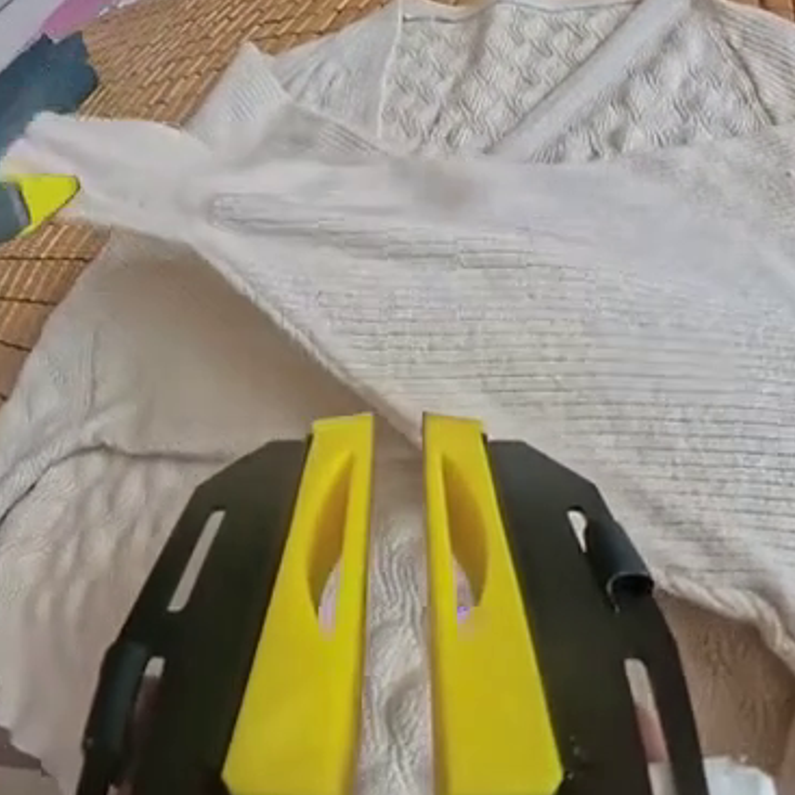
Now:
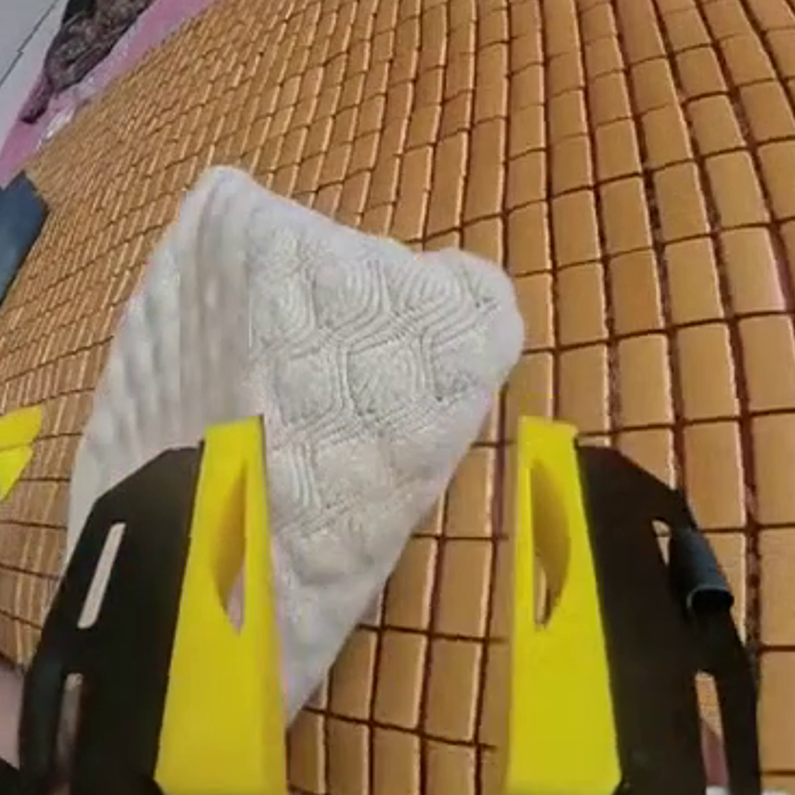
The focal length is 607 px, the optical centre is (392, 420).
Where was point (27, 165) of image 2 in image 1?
[85, 28]
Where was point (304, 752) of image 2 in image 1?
out of view
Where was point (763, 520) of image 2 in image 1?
out of view
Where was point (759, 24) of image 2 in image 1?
out of view
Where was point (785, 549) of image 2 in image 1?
out of view
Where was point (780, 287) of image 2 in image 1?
out of view
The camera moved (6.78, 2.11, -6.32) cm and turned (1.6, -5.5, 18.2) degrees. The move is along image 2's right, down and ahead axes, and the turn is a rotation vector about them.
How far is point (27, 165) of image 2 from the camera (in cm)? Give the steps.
In image 1: (85, 28)
Lens distortion: too large to triangulate
Depth ≈ 92.3 cm
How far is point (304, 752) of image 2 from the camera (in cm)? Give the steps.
In image 1: out of view, so can't triangulate
Depth ≈ 22.2 cm
